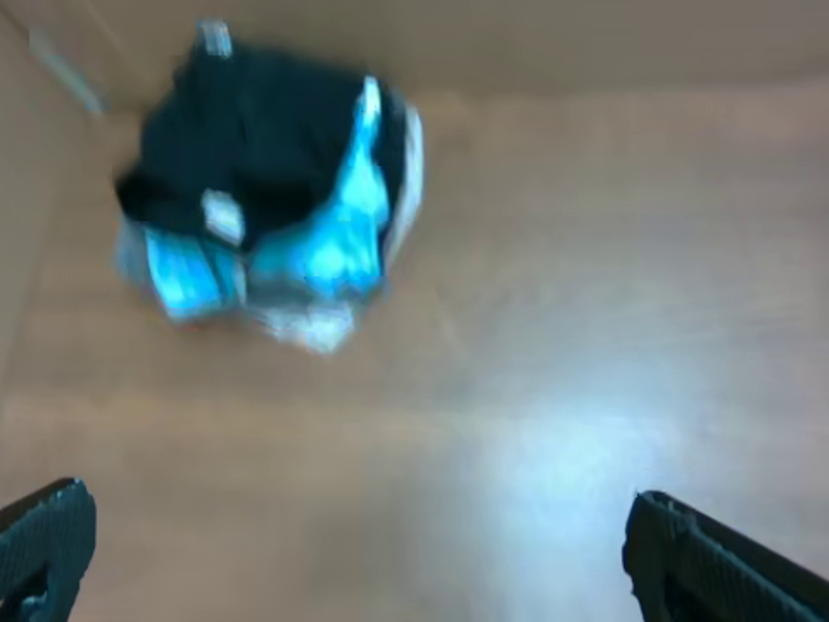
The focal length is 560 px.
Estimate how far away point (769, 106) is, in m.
0.593
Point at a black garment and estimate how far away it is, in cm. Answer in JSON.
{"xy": [247, 132], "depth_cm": 45.1}
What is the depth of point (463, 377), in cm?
53.8
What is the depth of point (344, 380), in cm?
55.6
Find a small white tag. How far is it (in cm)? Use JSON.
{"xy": [225, 222], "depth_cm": 42.9}
